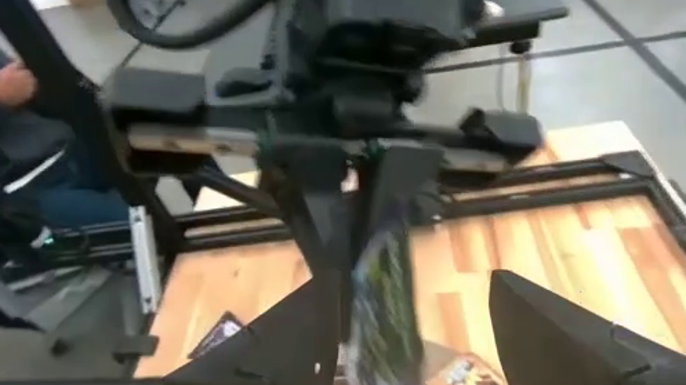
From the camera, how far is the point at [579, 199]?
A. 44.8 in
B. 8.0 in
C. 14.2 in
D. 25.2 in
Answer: D.
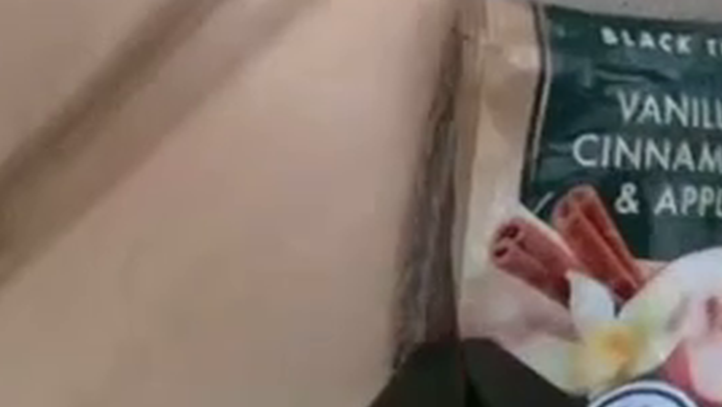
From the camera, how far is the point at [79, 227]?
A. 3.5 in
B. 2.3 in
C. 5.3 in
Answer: A.
